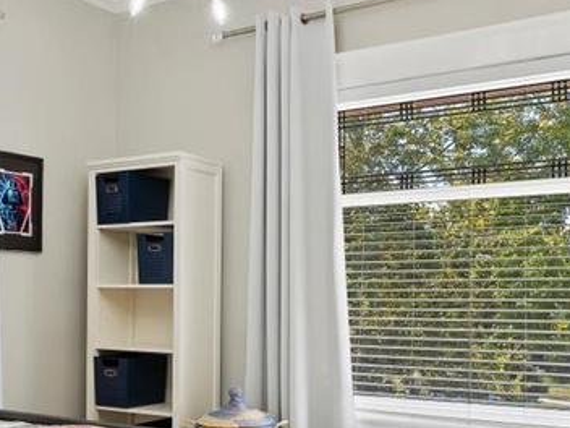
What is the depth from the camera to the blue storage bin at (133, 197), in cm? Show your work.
Edges: (95, 197), (171, 197)
Physical size across the line of sight ≈ 39.2 cm
Apparent size = 171 - 95 = 76 px
Focal length ≈ 830 px
Depth = focal length × physical size / apparent size = 830 × 39.2 / 76 = 428.1 cm
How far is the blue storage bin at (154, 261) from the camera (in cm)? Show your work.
Edges: (155, 232), (155, 285)
Physical size across the line of sight ≈ 27.2 cm
Apparent size = 285 - 232 = 53 px
Depth = focal length × physical size / apparent size = 830 × 27.2 / 53 = 426.0 cm
